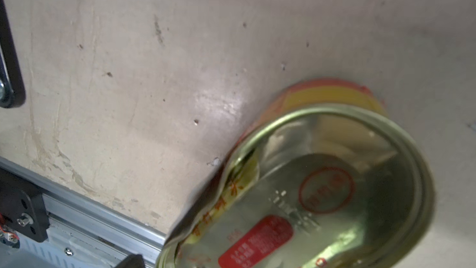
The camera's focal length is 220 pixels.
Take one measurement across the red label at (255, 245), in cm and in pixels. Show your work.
True size ≈ 1.3 cm
Endpoints: (246, 233), (264, 257)
Size in pixels = √((264 - 246)² + (257 - 233)²) = 30 px
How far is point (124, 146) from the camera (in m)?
0.15
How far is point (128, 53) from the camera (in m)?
0.12
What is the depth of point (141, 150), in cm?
14.9
